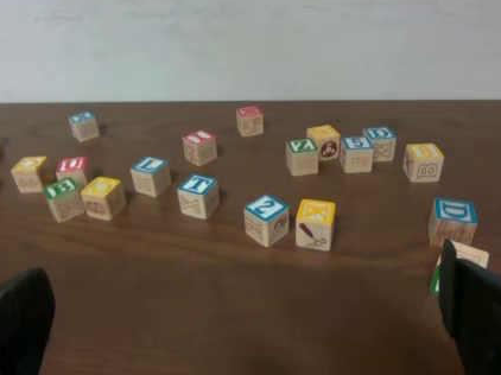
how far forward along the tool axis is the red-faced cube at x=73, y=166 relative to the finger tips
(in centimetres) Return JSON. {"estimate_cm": 31.0}
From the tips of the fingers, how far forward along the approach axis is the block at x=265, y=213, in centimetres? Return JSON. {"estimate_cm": 21.3}
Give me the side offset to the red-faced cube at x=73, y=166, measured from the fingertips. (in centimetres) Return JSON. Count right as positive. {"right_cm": -18.9}
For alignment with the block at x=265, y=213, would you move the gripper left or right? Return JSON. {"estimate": "right"}
